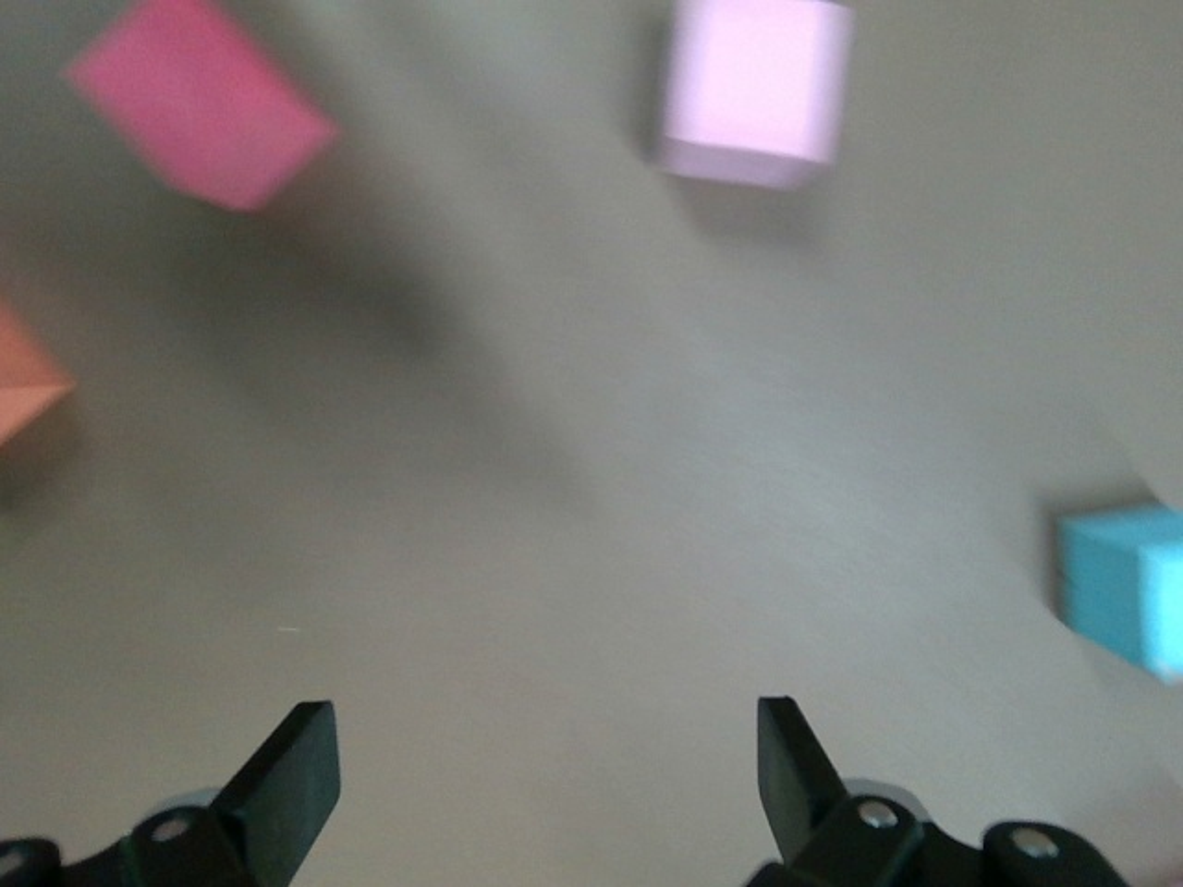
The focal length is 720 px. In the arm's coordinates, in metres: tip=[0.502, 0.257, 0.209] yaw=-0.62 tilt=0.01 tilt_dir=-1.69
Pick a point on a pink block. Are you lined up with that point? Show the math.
Pink block: pixel (211, 115)
Going straight down, the gripper lands at: (568, 508)
Offset right in the picture ≈ -0.141 m
Offset up in the picture ≈ 0.180 m
Picture right, in the arm's axes = (cos(yaw), sin(yaw)) = (cos(-0.62), sin(-0.62)) = (0.814, -0.581)
Picture up, in the arm's axes = (-sin(yaw), cos(yaw)) = (0.581, 0.814)
Move = offset right · picture right + offset up · picture up = -0.141 · (0.814, -0.581) + 0.180 · (0.581, 0.814) = (-0.010, 0.228) m
Target = tip + move = (0.502, 0.257) + (-0.010, 0.228) = (0.492, 0.485) m
Length of the move = √((-0.010)² + 0.228²) = 0.228 m
Lined up (within 0.02 m)? 0.228 ≥ 0.02, so no
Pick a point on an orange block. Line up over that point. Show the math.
Orange block: pixel (34, 383)
Going straight down, the gripper lands at: (568, 508)
Offset right in the picture ≈ -0.256 m
Offset up in the picture ≈ 0.071 m
Picture right, in the arm's axes = (cos(yaw), sin(yaw)) = (cos(-0.62), sin(-0.62)) = (0.814, -0.581)
Picture up, in the arm's axes = (-sin(yaw), cos(yaw)) = (0.581, 0.814)
Move = offset right · picture right + offset up · picture up = -0.256 · (0.814, -0.581) + 0.071 · (0.581, 0.814) = (-0.167, 0.207) m
Target = tip + move = (0.502, 0.257) + (-0.167, 0.207) = (0.335, 0.464) m
Length of the move = √((-0.167)² + 0.207²) = 0.266 m
Lined up before the move (within 0.02 m)? 0.266 ≥ 0.02, so no
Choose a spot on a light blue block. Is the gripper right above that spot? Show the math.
Light blue block: pixel (1119, 555)
Going straight down, the gripper lands at: (568, 508)
Offset right in the picture ≈ 0.270 m
Offset up in the picture ≈ -0.021 m
Picture right, in the arm's axes = (cos(yaw), sin(yaw)) = (cos(-0.62), sin(-0.62)) = (0.814, -0.581)
Picture up, in the arm's axes = (-sin(yaw), cos(yaw)) = (0.581, 0.814)
Move = offset right · picture right + offset up · picture up = 0.270 · (0.814, -0.581) + (-0.021) · (0.581, 0.814) = (0.208, -0.174) m
Target = tip + move = (0.502, 0.257) + (0.208, -0.174) = (0.710, 0.083) m
Length of the move = √(0.208² + (-0.174)²) = 0.271 m
Lined up (within 0.02 m)? 0.271 ≥ 0.02, so no
